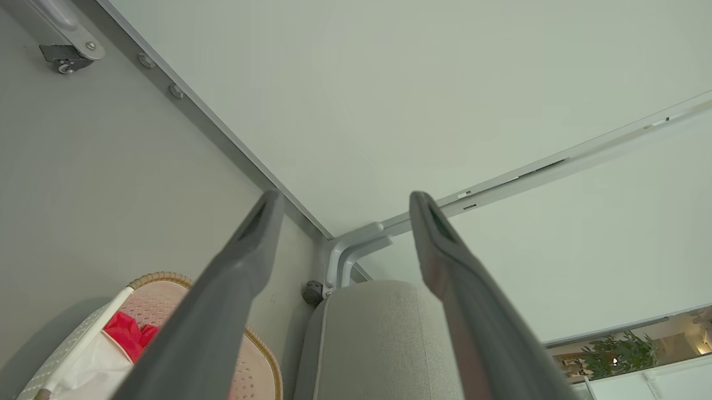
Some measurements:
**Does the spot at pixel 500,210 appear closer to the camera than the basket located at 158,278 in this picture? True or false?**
false

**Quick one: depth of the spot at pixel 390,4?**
~0.539 m

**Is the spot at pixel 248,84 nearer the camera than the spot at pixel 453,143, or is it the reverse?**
the spot at pixel 248,84

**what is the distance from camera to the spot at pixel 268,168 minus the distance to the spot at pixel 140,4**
~0.264 m

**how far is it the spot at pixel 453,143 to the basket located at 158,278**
~0.638 m

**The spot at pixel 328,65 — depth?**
~0.614 m

